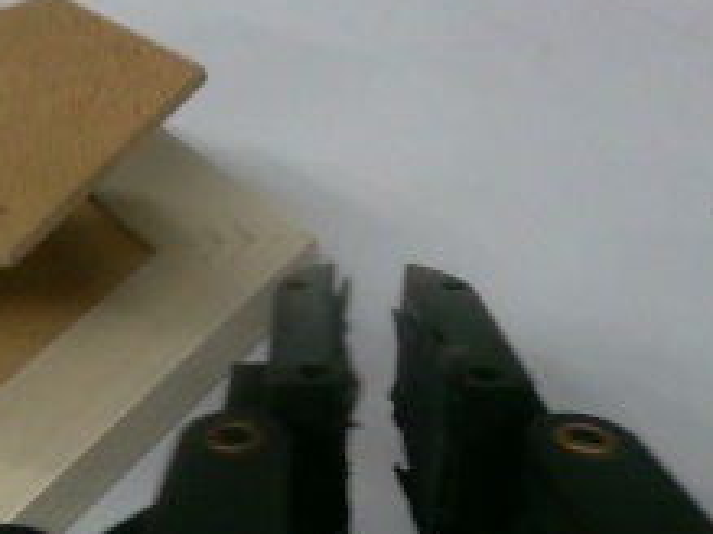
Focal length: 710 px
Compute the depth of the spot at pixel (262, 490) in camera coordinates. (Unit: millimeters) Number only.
62
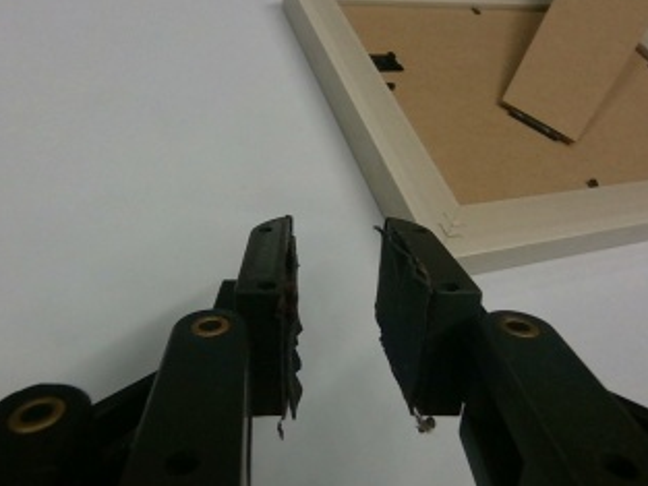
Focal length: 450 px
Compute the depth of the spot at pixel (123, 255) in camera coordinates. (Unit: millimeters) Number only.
159
